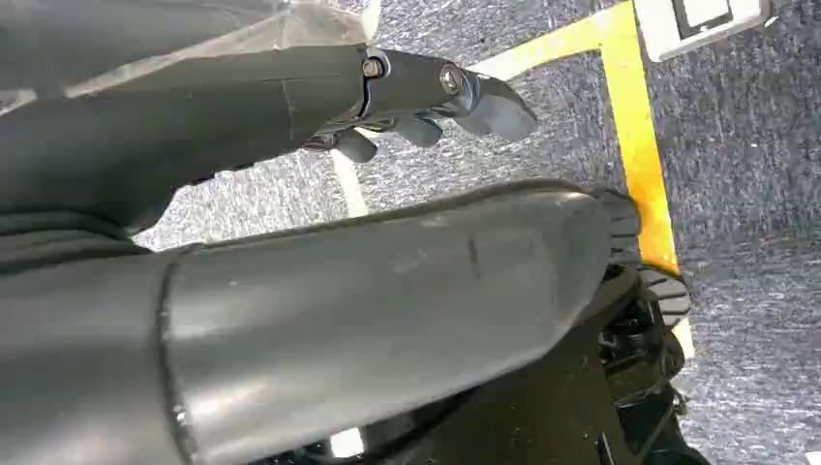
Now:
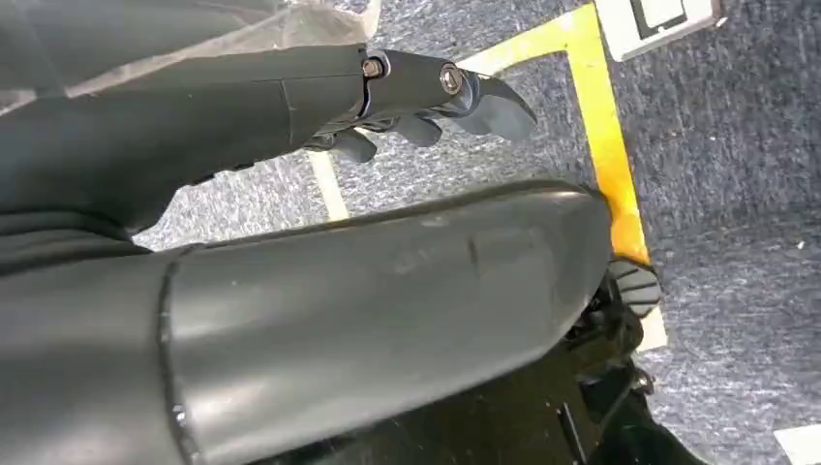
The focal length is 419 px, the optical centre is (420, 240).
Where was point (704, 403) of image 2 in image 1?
[731, 419]
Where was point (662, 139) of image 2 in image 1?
[699, 144]
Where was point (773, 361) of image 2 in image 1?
[808, 380]
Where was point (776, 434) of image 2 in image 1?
[809, 455]
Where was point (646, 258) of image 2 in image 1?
[675, 267]
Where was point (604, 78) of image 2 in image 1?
[639, 79]
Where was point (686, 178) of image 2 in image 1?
[723, 186]
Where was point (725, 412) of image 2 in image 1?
[754, 429]
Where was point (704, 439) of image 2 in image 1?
[729, 456]
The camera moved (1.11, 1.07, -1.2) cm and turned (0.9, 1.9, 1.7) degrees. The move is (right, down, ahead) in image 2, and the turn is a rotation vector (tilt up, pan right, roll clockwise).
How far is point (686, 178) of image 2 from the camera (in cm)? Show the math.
In image 1: (723, 186)
Lens distortion: small
Corrected for the turn = (723, 186) rotated by (-0.9, -1.9, -1.7) degrees = (700, 185)
Shift in x = 700 - 686 = 14 px
Pixels from centre = 700 - 420 = 280 px
Depth = (focal length * move right - pixels from centre * move ahead) / shift = (419 * 1.11 - 280 * (-1.2)) / 14 = (465.09 - (-336)) / 14 = 801.09 / 14 = 57.2 cm
